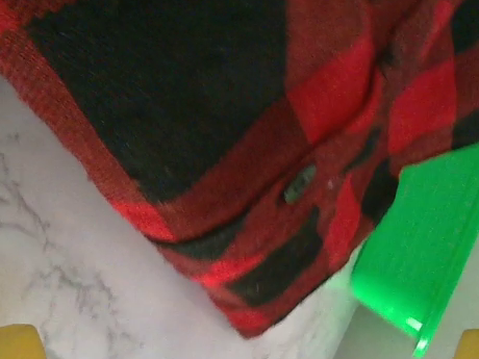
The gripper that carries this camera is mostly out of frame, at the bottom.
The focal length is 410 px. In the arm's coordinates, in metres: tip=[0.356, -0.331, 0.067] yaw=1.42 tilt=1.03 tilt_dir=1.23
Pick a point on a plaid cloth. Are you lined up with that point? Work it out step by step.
Plaid cloth: at (247, 113)
Spot straight below the gripper: (92, 263)
Offset right in the picture ≈ 0.020 m
Offset up in the picture ≈ 0.048 m
Picture right, in the arm's axes = (cos(yaw), sin(yaw)) = (cos(1.42), sin(1.42)) = (0.150, 0.989)
Picture up, in the arm's axes = (-sin(yaw), cos(yaw)) = (-0.989, 0.150)
Move = offset right × picture right + offset up × picture up = 0.020 × (0.150, 0.989) + 0.048 × (-0.989, 0.150) = (-0.044, 0.027) m
Goal = tip + move = (0.356, -0.331) + (-0.044, 0.027) = (0.312, -0.304) m
Distance to move = √((-0.044)² + 0.027²) = 0.052 m
Lined up (within 0.02 m)? 0.052 ≥ 0.02, so no
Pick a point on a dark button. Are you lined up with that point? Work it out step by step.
Dark button: at (304, 177)
Spot straight below the gripper: (92, 263)
Offset right in the picture ≈ 0.037 m
Offset up in the picture ≈ 0.026 m
Picture right, in the arm's axes = (cos(yaw), sin(yaw)) = (cos(1.42), sin(1.42)) = (0.150, 0.989)
Picture up, in the arm's axes = (-sin(yaw), cos(yaw)) = (-0.989, 0.150)
Move = offset right × picture right + offset up × picture up = 0.037 × (0.150, 0.989) + 0.026 × (-0.989, 0.150) = (-0.020, 0.040) m
Goal = tip + move = (0.356, -0.331) + (-0.020, 0.040) = (0.336, -0.291) m
Distance to move = √((-0.020)² + 0.040²) = 0.045 m
Lined up (within 0.02 m)? 0.045 ≥ 0.02, so no
